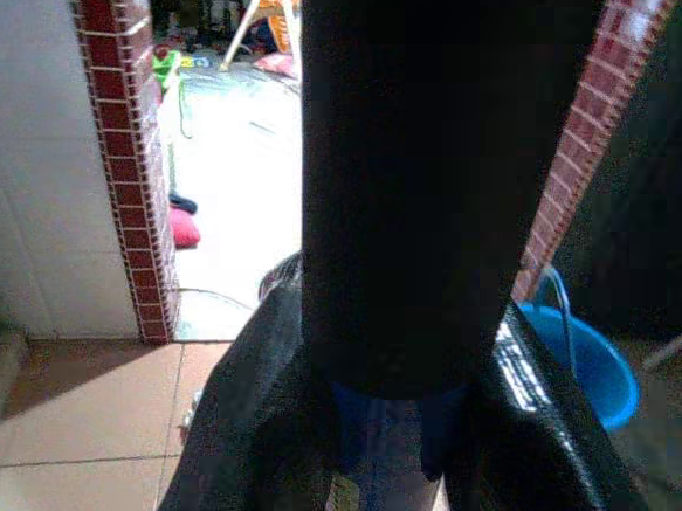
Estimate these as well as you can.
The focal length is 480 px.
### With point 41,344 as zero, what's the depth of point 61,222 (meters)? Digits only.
-0.160

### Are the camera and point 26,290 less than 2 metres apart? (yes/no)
yes

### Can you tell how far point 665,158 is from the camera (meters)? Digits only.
0.921

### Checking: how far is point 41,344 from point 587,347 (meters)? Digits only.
1.099

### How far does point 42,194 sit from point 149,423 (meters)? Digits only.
0.463

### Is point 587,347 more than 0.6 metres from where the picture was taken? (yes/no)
yes

